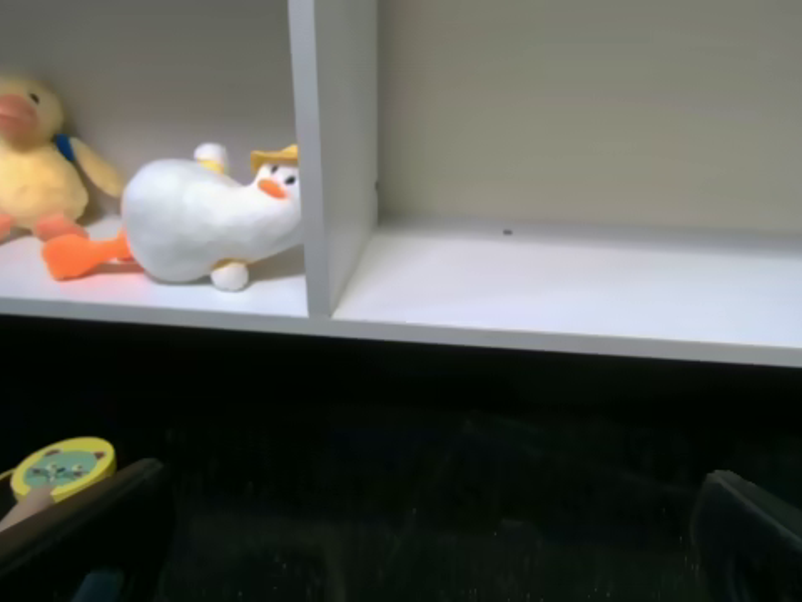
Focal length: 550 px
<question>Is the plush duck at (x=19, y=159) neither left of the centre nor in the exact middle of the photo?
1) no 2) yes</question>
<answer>1</answer>
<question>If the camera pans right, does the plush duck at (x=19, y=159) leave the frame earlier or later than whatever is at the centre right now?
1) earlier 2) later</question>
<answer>1</answer>
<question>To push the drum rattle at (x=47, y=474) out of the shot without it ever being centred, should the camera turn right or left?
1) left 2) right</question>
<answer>2</answer>
